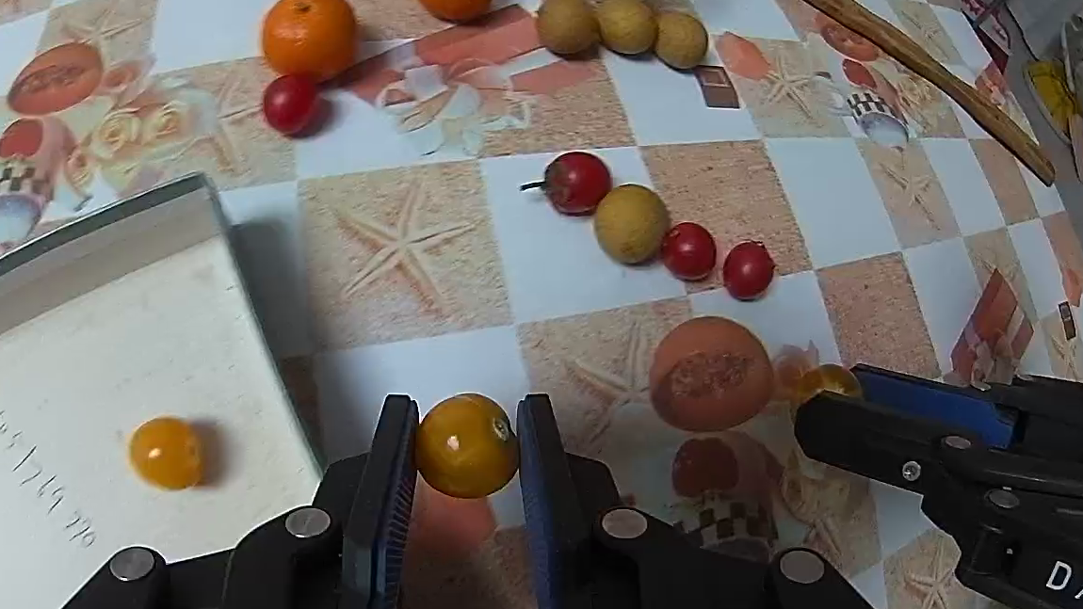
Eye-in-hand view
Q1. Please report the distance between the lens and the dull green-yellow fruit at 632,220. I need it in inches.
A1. About 7.2 inches.

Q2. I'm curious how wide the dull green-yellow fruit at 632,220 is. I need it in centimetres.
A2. About 2.4 centimetres.

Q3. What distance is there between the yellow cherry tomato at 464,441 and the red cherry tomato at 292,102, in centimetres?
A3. About 14.0 centimetres.

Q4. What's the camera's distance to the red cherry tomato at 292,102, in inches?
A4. About 7.6 inches.

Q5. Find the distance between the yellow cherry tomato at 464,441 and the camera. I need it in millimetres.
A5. About 107 millimetres.

